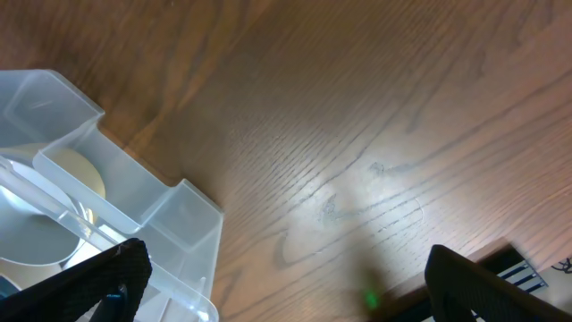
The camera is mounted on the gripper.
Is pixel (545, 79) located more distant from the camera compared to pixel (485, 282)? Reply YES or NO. YES
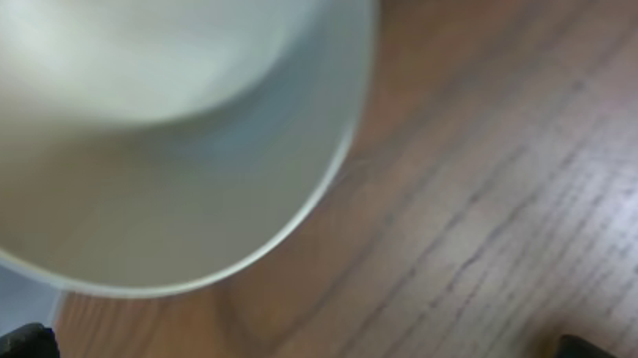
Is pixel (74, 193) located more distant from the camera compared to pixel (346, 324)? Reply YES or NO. NO
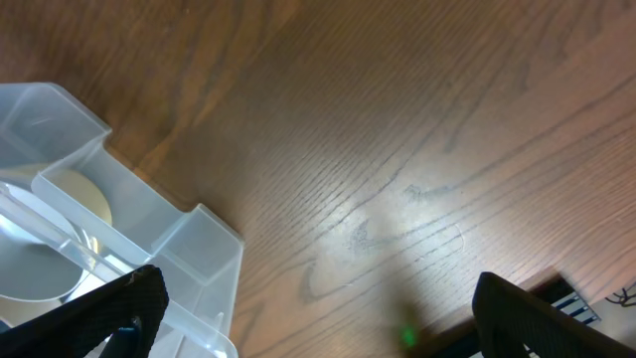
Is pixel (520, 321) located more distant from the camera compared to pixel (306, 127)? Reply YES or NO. NO
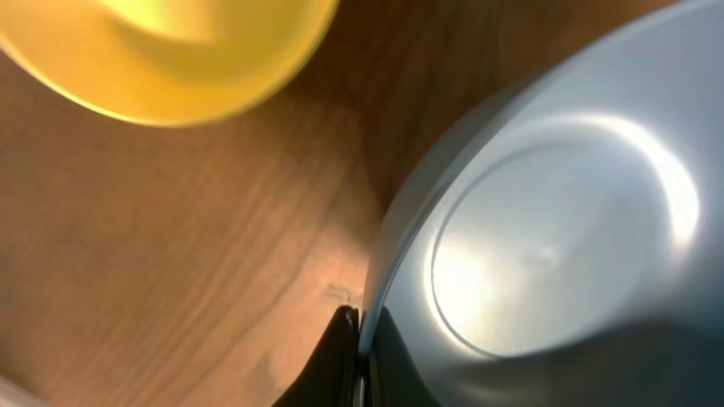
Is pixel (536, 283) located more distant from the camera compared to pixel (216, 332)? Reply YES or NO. NO
